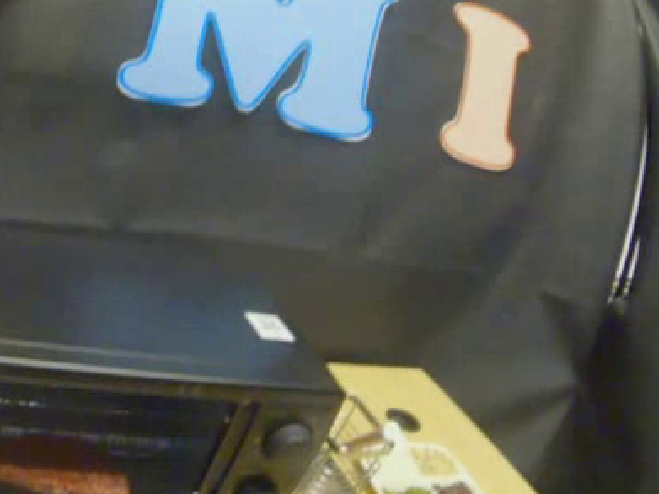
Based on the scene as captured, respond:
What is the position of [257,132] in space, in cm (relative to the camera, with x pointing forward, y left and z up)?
(69.3, 8.5, 16.9)

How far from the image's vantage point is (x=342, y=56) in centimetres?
72.0

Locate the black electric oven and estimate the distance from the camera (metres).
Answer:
(85, 339), 0.321 metres

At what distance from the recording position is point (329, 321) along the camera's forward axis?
854 mm

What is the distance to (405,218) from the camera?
85.5 centimetres

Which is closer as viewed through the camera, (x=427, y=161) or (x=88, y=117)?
(x=88, y=117)

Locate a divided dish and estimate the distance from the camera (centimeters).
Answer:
(430, 491), 56.9 centimeters

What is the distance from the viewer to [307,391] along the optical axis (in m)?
0.362

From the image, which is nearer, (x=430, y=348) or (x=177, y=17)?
(x=177, y=17)

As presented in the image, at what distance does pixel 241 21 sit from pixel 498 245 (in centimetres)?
61.6

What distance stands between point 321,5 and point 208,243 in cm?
40.8

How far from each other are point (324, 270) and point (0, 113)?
0.511 metres

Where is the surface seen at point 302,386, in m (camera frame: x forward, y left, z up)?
(0.361, 0.015, -0.107)

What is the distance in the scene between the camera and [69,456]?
0.323 m

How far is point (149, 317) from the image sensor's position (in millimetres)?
389

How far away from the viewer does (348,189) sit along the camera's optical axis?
788mm

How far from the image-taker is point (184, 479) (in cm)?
35.7

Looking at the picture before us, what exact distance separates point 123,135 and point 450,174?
1.698 feet

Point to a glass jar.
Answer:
(329, 474)

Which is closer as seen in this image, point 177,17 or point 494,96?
point 177,17
